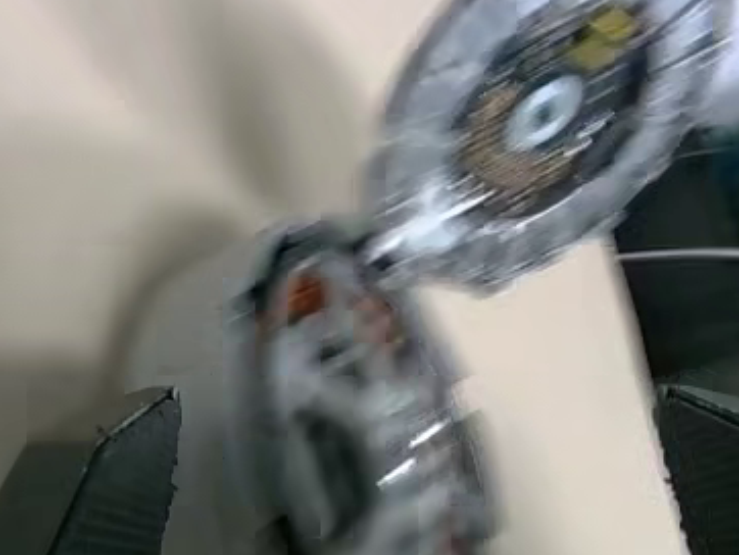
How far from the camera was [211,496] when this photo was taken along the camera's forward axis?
11.6 cm

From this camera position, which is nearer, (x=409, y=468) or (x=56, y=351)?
(x=56, y=351)

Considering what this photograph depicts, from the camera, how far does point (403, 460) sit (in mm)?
148

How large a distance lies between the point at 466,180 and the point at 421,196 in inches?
0.50

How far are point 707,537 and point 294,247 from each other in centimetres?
8.0

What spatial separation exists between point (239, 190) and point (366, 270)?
0.04m

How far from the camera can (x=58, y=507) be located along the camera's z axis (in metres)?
0.07

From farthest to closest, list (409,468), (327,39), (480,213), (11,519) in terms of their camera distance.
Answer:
(327,39) → (480,213) → (409,468) → (11,519)

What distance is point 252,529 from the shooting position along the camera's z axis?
4.41 inches

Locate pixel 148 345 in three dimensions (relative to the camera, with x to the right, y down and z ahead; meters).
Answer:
(-0.037, 0.011, 0.132)

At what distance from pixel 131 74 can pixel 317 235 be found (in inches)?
2.03

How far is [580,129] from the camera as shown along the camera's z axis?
188mm

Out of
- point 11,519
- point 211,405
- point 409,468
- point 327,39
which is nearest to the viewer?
point 11,519

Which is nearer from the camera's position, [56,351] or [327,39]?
[56,351]

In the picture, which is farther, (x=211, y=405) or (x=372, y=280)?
(x=372, y=280)

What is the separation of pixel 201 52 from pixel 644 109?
103 millimetres

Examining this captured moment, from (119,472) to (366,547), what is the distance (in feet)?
0.18

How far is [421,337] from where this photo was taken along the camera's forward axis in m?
0.18

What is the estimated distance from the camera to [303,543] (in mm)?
109

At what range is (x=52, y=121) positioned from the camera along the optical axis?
137mm

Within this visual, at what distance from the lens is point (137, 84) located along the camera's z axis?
16.4cm

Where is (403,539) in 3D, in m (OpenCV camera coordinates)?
(0.006, 0.045, 0.135)

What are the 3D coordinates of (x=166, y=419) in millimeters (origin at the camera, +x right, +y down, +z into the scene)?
(-25, 17, 96)
